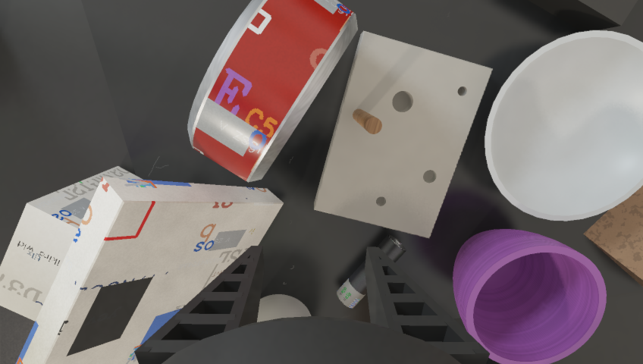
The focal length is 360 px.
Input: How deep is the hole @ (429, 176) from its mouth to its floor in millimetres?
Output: 5 millimetres
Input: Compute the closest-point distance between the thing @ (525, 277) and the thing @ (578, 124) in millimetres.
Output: 9 millimetres
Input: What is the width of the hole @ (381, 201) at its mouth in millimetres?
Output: 6 millimetres
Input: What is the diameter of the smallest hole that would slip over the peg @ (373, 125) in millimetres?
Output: 7 millimetres
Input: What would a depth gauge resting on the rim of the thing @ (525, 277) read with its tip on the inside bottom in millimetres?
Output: 49 millimetres
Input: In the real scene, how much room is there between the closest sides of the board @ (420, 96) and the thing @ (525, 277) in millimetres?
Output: 20 millimetres
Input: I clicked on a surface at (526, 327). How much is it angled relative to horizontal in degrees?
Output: 78 deg
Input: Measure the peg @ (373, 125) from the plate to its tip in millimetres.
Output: 52 millimetres
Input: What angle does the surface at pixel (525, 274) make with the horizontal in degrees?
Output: 64 deg
